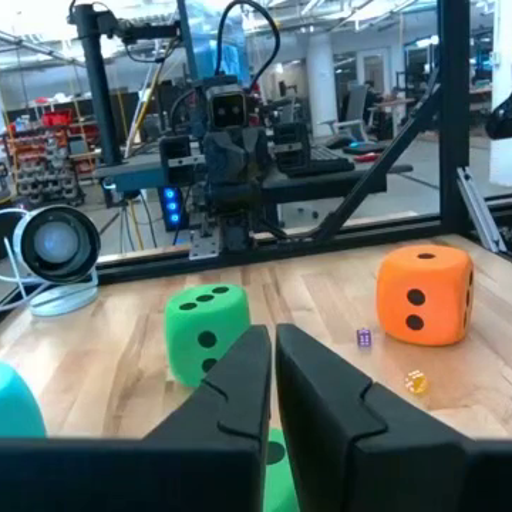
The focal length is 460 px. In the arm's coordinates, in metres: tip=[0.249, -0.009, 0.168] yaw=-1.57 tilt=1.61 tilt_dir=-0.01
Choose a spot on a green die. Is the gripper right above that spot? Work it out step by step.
Green die: at (204, 327)
Spot straight below the gripper: below the picture
Gap right in the picture ≈ -0.053 m
Gap up in the picture ≈ 0.276 m
Picture right, in the arm's axes = (cos(yaw), sin(yaw)) = (cos(-1.57), sin(-1.57)) = (0.001, -1.000)
Picture up, in the arm's axes = (-sin(yaw), cos(yaw)) = (1.000, 0.001)
Move = gap right · picture right + gap up · picture up = -0.053 · (0.001, -1.000) + 0.276 · (1.000, 0.001) = (0.276, 0.053) m
New position = tip + move = (0.249, -0.009) + (0.276, 0.053) = (0.525, 0.044) m
Length of the move = √(0.276² + 0.053²) = 0.281 m
Lined up (within 0.02 m)? 0.281 ≥ 0.02, so no
